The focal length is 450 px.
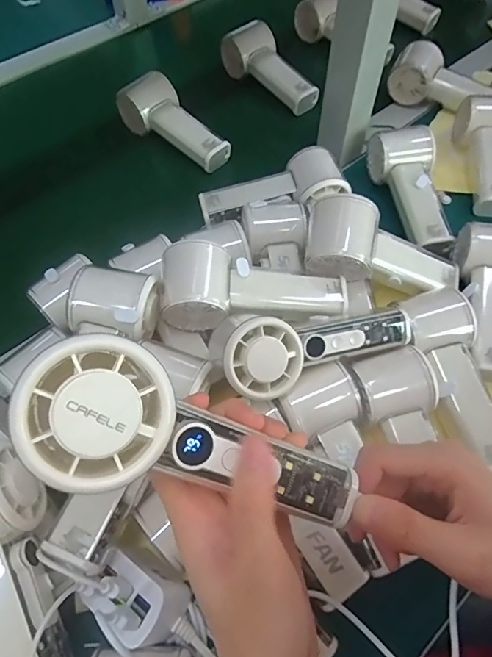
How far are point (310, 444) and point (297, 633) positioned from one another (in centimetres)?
17.1

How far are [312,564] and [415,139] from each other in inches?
16.79

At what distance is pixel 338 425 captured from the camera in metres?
0.337

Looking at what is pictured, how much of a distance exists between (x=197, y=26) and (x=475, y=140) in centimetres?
53.5

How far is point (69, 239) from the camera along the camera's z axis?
0.583 metres

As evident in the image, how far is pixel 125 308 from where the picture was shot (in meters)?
0.324

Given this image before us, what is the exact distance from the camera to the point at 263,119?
64.4cm

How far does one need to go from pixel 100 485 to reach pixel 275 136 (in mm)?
590

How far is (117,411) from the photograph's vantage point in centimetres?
16.5

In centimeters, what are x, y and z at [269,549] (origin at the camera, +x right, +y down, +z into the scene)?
(0.9, 8.5, 17.2)

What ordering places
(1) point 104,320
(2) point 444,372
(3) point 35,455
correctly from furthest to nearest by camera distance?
1. (2) point 444,372
2. (1) point 104,320
3. (3) point 35,455

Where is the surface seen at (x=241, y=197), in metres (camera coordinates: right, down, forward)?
(-0.005, -0.136, 0.466)

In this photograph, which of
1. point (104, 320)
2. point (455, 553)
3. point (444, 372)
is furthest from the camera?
point (444, 372)

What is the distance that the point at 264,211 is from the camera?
16.82 inches

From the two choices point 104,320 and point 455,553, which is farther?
point 104,320

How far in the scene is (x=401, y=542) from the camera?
0.676 feet

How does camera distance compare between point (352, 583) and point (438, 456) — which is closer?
point (438, 456)

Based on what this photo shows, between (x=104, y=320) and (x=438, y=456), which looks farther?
(x=104, y=320)

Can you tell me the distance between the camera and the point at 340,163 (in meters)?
0.529

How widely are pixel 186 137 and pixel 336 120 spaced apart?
17.4 cm

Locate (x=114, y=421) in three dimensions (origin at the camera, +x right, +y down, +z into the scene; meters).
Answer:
(-0.048, 0.034, 0.164)

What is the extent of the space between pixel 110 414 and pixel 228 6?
2.805 feet

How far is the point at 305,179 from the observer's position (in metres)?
0.479
